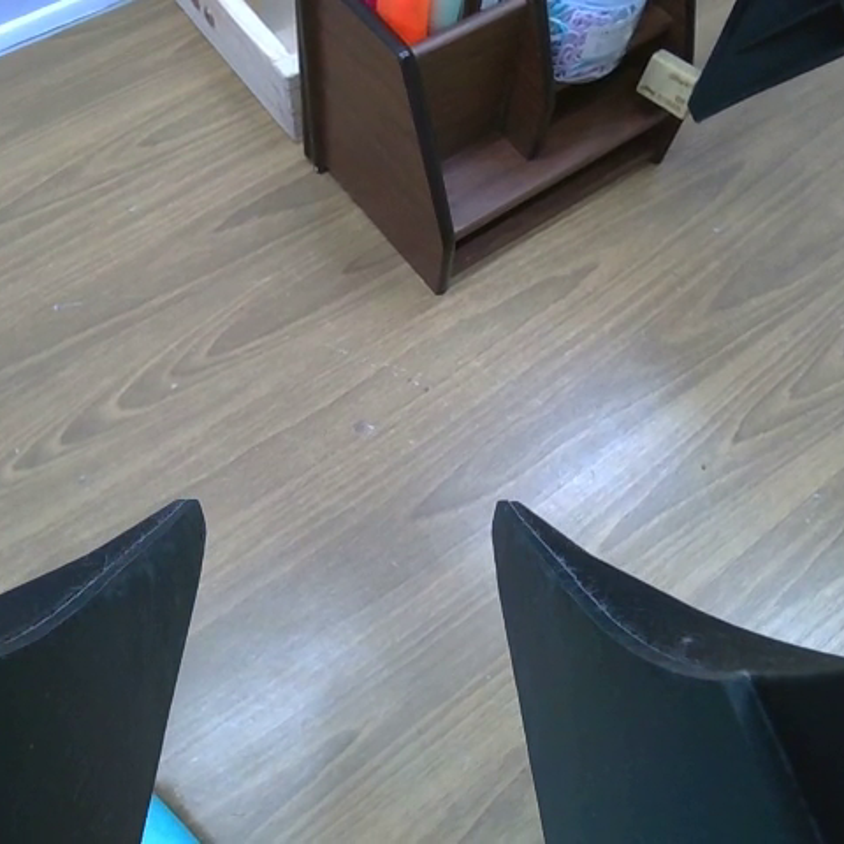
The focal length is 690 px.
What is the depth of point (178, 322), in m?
0.403
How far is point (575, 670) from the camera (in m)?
0.091
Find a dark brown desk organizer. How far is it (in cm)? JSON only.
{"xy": [451, 136], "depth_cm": 37.2}
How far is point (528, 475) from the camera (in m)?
0.361
